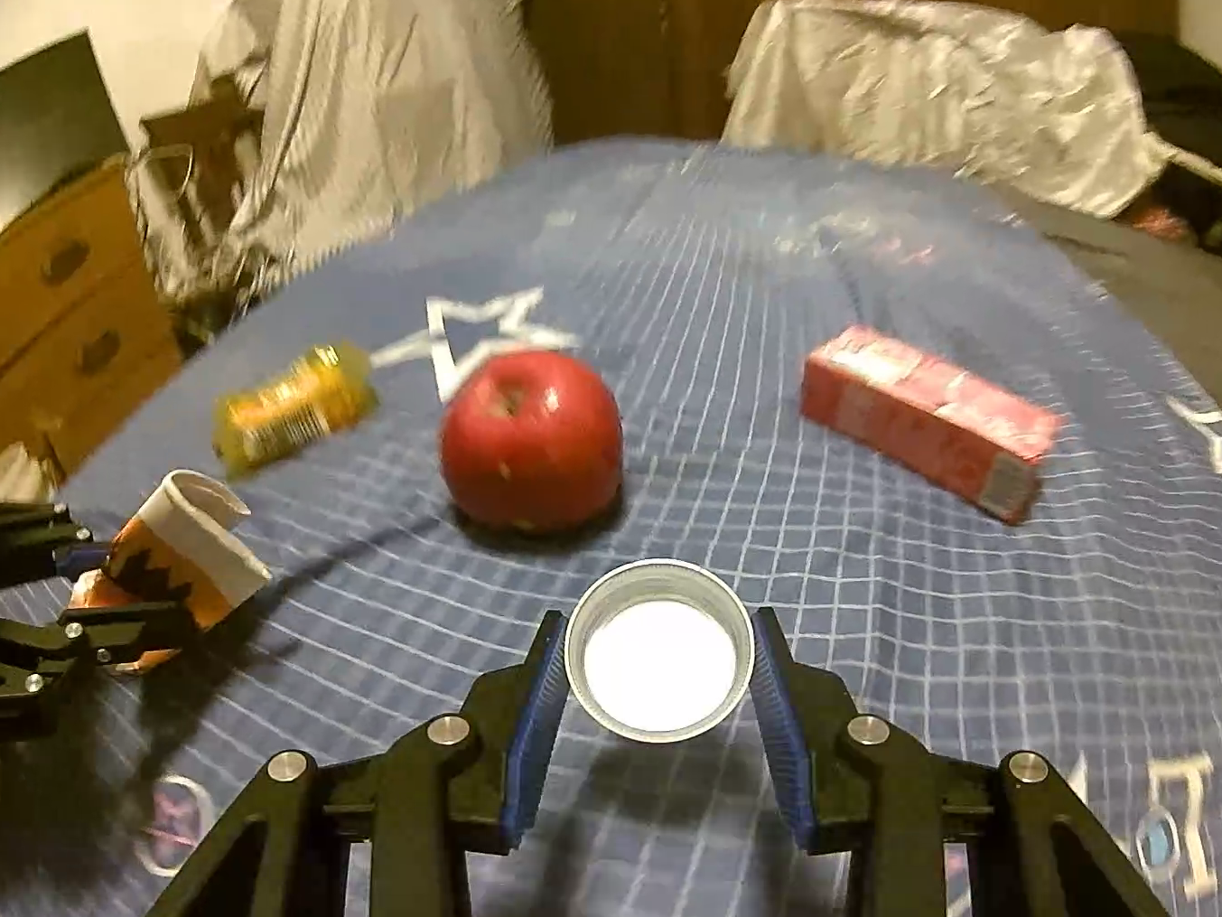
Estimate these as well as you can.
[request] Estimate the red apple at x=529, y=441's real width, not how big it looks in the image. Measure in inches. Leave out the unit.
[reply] 2.4
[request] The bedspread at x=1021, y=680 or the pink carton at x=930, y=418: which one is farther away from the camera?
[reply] pink carton
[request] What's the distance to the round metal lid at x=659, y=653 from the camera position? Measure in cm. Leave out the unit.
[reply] 10.4
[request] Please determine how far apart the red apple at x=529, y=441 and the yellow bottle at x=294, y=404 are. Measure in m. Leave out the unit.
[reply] 0.159
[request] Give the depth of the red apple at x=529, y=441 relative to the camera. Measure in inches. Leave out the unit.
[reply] 6.5
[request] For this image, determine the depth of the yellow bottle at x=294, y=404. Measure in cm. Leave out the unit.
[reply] 23.2
